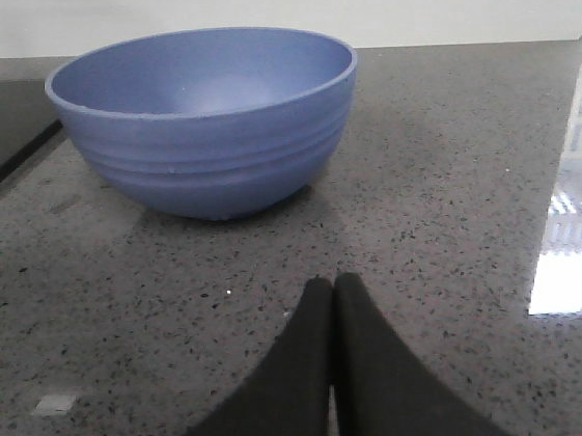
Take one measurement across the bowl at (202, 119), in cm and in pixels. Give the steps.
Real size ≈ 12.2 cm
Edge pixels: (62, 124), (344, 124)
Apparent size = 344 - 62 = 282 px
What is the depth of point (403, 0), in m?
0.524
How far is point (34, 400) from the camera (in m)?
0.170
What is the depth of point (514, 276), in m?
0.218
